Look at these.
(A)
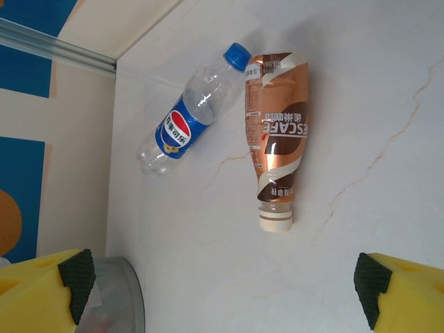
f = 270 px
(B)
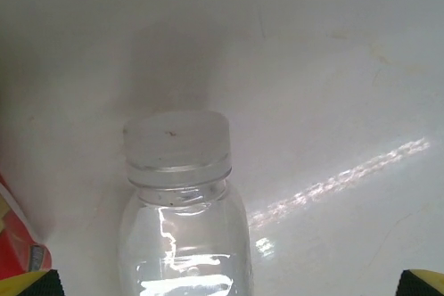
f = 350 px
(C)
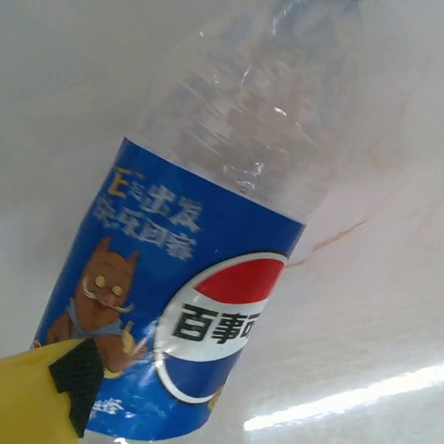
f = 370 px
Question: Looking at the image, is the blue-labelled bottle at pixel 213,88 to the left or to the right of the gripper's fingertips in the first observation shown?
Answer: Left

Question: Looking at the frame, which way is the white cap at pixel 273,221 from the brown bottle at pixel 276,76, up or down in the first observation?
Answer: Down

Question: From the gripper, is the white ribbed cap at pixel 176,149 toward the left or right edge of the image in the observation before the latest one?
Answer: Left

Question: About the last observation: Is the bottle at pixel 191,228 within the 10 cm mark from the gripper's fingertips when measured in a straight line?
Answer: Yes

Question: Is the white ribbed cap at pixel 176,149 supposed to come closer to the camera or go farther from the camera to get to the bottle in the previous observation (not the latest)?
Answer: Farther

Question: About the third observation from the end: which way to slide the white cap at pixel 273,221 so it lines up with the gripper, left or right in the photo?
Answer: Left

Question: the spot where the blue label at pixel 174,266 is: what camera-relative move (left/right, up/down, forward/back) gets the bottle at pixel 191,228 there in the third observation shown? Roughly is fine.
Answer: Left 0 cm / down 1 cm / forward 0 cm

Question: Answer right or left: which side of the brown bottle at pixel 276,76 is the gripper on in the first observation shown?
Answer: Left

